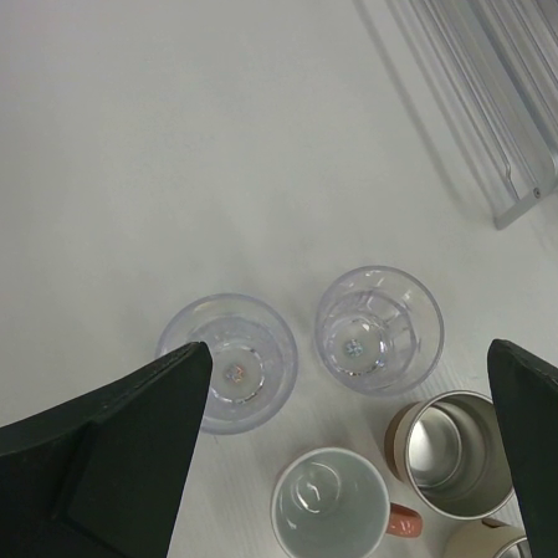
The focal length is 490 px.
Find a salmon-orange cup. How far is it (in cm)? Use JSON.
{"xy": [327, 508], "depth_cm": 33.9}
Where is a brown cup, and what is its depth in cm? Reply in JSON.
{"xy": [452, 450], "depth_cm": 37.8}
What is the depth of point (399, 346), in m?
0.39
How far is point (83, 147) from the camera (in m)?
0.40
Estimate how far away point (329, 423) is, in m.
0.37
